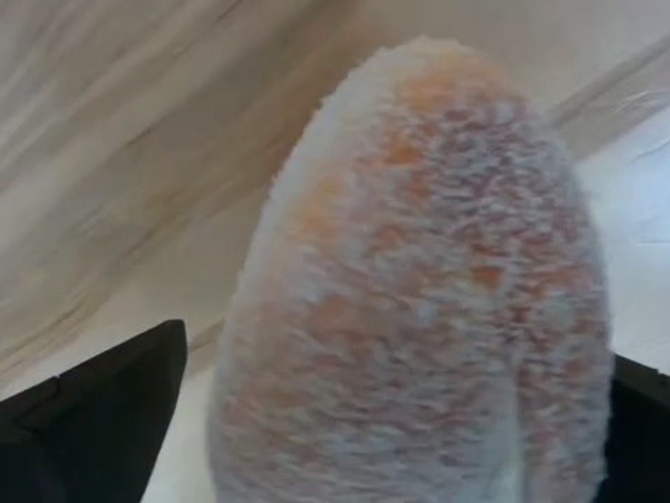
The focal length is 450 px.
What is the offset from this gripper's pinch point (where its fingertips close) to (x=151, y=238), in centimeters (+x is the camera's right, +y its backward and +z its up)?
(-4.9, -0.2, 2.3)

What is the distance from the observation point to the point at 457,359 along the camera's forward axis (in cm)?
6.2

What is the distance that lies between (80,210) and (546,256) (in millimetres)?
99

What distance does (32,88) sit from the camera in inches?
3.46

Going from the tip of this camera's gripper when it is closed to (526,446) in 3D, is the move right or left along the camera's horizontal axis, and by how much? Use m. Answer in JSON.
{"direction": "right", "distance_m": 0.025}

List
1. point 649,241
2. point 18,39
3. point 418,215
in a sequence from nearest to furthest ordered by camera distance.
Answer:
point 418,215 < point 18,39 < point 649,241

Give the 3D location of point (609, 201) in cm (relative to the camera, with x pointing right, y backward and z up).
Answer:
(7.5, -12.8, 1.3)

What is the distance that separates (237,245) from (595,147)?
0.308 feet

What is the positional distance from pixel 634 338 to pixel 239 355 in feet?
0.510

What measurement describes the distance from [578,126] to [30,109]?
12.5 cm

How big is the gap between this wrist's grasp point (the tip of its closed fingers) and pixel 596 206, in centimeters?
7.8

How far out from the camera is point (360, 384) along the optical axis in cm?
6.2

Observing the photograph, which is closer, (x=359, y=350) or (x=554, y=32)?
(x=359, y=350)

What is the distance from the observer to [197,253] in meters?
0.116

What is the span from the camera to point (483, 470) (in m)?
0.066

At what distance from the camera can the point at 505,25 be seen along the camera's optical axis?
0.319ft

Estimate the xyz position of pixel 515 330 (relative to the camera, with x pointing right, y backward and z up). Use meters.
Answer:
(0.025, -0.063, -0.011)

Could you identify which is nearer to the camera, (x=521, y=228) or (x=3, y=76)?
(x=521, y=228)

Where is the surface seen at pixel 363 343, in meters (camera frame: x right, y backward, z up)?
(0.004, -0.061, -0.012)

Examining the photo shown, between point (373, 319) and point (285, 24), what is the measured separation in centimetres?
6.3

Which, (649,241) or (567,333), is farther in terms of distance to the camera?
(649,241)

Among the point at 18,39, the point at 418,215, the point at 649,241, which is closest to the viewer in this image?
the point at 418,215

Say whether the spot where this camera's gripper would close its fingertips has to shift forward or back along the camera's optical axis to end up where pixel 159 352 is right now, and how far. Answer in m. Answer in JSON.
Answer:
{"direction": "back", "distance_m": 0.023}

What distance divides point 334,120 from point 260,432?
0.046 m

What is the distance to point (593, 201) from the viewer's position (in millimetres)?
127

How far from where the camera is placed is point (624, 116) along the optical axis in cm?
11.4

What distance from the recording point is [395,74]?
0.062 m
